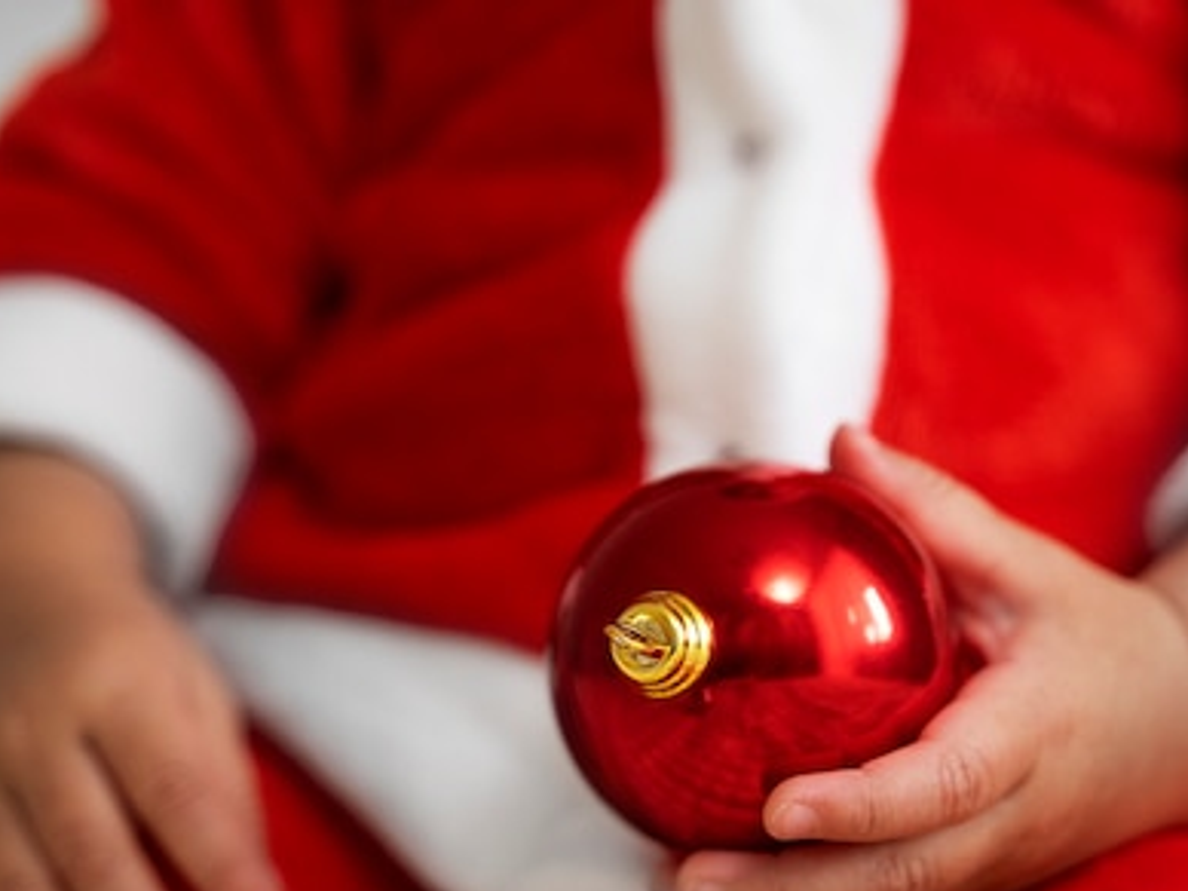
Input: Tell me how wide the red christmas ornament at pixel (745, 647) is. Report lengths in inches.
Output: 2.2 in or so.
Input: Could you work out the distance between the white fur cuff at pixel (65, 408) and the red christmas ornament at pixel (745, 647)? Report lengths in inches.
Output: About 8.0 in, straight-line.
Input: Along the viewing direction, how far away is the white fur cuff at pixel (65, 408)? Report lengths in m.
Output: Somewhere near 0.608 m.
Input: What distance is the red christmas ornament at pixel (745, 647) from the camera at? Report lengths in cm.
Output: Close to 45.1 cm.
